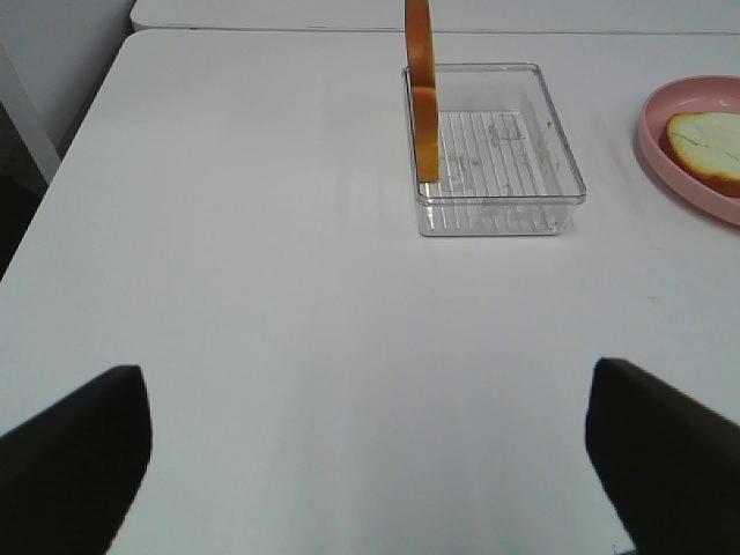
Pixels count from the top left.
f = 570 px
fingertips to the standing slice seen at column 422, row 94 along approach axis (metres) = 0.361
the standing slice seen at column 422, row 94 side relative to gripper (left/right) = right
